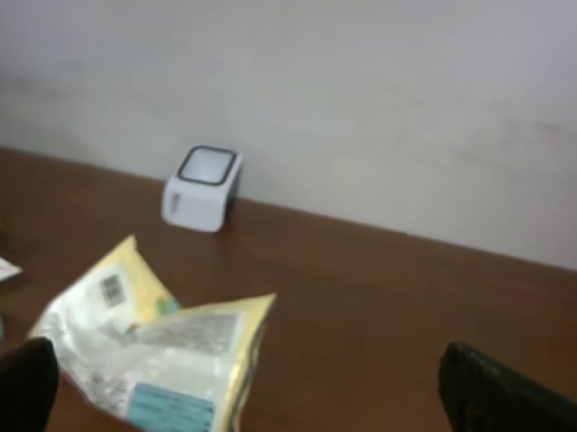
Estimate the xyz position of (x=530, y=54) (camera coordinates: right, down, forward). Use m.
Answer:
(0.282, -0.191, 0.491)

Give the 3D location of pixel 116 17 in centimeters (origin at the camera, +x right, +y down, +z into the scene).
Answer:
(-27.1, -31.2, 59.0)

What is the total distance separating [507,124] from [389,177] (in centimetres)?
15.9

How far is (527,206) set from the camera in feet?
1.871

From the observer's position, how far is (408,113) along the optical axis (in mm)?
553

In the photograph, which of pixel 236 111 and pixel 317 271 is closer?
pixel 317 271

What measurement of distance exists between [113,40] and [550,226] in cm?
70.5

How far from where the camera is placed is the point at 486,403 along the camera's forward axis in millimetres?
81

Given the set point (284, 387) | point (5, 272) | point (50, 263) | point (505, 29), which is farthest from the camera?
point (505, 29)

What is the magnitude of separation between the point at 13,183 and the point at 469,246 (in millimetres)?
729

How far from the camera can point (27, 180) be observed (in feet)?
2.052

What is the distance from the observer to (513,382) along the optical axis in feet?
0.248

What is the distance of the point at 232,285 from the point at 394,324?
0.600 ft

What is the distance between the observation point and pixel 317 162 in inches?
24.19

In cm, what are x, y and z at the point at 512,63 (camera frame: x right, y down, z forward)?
(26.6, -18.3, 50.0)

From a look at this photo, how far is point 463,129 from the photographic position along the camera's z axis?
54.6 centimetres

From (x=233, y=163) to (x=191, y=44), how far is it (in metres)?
0.192

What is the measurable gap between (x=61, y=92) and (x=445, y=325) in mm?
708

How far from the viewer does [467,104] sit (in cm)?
53.1

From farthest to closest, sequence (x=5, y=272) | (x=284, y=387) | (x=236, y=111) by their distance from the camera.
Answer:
(x=236, y=111), (x=5, y=272), (x=284, y=387)

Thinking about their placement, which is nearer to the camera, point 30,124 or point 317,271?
point 317,271

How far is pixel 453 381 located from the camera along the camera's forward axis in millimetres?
93
